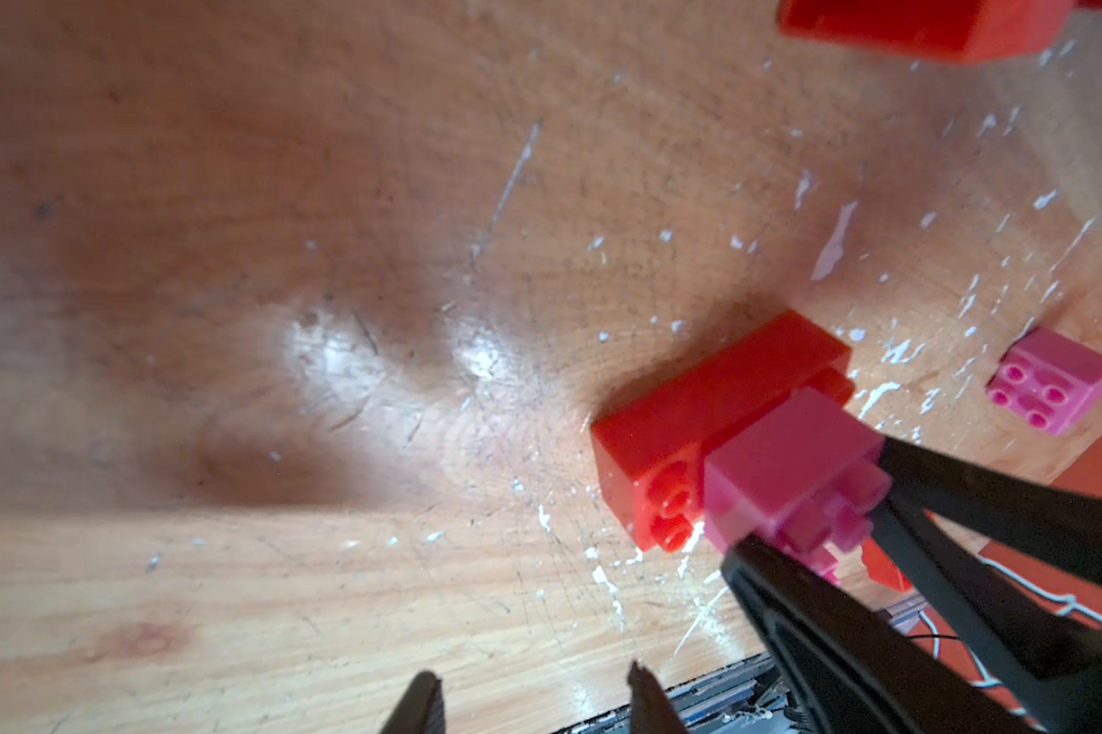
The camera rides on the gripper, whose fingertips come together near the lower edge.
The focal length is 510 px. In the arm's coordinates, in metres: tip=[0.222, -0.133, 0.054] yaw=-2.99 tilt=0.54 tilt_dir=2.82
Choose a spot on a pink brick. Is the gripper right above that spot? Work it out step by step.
Pink brick: at (1052, 378)
Spot straight below the gripper: (450, 532)
Offset right in the image ~ 0.261 m
Offset up in the image ~ -0.033 m (measured in the arm's xy plane; from this camera angle, the point appears above the landing spot)
Image right, in the arm's axes = (cos(yaw), sin(yaw)) = (cos(-2.99), sin(-2.99)) = (-0.989, -0.151)
Image up, in the arm's axes = (-sin(yaw), cos(yaw)) = (0.151, -0.989)
Move = offset right * image right + offset up * image up = 0.261 * (-0.989, -0.151) + (-0.033) * (0.151, -0.989) = (-0.263, -0.007) m
Goal = tip + move = (0.222, -0.133) + (-0.263, -0.007) = (-0.041, -0.140) m
Distance to move = sqrt((-0.263)**2 + (-0.007)**2) = 0.263 m
Lined up (within 0.02 m)? 0.263 >= 0.02, so no
